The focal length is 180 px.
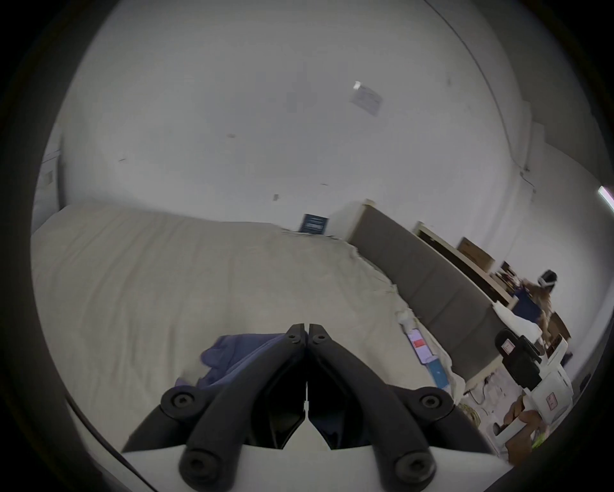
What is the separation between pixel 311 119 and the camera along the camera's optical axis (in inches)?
33.10

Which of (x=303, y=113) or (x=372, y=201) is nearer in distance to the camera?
(x=303, y=113)

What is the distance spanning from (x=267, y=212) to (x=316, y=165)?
0.40m

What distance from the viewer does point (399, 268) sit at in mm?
838

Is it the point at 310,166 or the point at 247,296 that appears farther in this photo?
the point at 310,166

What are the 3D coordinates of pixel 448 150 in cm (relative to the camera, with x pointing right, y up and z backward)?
(133.2, 91.2, -121.5)

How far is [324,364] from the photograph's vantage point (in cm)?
7.1

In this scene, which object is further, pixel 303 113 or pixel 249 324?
pixel 303 113

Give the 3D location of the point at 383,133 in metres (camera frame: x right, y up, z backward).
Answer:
(0.507, 0.757, -0.996)

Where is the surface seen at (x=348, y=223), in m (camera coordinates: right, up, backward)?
(0.298, 0.173, -1.304)

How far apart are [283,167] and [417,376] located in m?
1.14

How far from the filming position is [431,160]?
1.23 metres

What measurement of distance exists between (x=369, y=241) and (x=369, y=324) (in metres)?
0.58

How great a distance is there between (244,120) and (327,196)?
2.222 ft

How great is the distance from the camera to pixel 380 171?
1.15 m

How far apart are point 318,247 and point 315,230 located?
0.802 feet

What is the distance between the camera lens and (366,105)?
85.9 centimetres

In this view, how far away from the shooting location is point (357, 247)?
1.16m

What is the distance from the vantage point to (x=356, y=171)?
43.29 inches

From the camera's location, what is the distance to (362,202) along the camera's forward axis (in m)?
1.24

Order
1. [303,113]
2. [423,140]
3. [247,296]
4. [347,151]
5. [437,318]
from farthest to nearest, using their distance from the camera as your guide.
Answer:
[423,140]
[347,151]
[303,113]
[437,318]
[247,296]

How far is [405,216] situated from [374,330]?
4.070 feet

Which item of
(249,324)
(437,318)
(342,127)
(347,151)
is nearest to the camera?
(249,324)
